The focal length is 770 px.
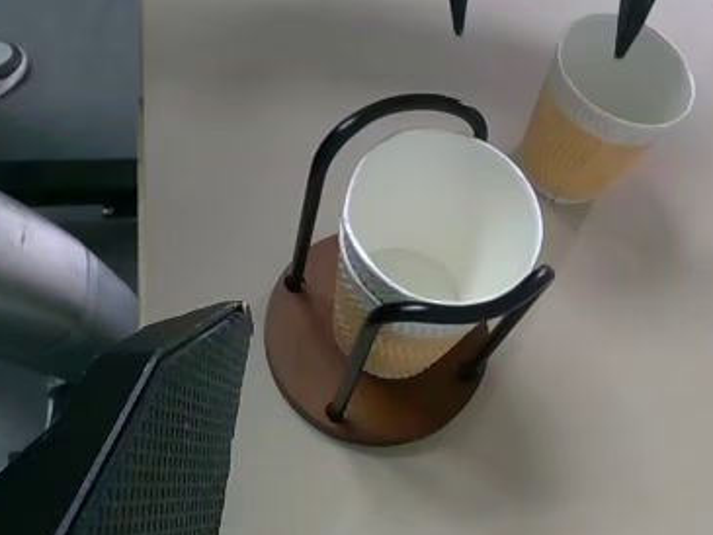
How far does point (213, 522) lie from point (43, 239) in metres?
0.483

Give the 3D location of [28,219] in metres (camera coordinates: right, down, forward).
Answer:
(-0.214, -0.032, 0.529)

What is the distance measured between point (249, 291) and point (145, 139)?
9.7 cm

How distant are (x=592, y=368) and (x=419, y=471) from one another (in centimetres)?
10.4

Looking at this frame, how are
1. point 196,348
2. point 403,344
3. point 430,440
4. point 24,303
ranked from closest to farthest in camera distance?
point 196,348, point 403,344, point 430,440, point 24,303

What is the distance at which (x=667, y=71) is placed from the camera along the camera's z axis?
1.213 feet

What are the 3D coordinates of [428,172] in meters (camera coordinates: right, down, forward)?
(0.028, -0.036, 0.292)

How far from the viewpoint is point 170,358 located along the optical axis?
0.082m

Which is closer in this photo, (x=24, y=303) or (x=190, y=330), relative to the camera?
(x=190, y=330)

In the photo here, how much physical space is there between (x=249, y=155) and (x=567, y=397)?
200mm

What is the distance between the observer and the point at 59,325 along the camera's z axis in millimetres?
555

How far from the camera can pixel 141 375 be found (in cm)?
7.8

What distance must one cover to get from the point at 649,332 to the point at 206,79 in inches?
10.63

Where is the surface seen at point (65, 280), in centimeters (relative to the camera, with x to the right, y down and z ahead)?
(-19.6, 0.8, 54.6)

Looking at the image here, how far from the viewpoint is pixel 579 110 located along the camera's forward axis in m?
0.351

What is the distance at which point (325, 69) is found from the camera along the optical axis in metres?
0.431

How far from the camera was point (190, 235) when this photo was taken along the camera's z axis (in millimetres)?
374

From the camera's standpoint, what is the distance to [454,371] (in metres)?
0.354

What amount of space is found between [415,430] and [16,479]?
28.4cm

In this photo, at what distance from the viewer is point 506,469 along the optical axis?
1.147 ft

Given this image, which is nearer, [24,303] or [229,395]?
[229,395]

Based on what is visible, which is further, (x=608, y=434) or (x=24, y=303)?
(x=24, y=303)

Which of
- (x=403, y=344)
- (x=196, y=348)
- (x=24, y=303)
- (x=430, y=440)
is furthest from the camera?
(x=24, y=303)
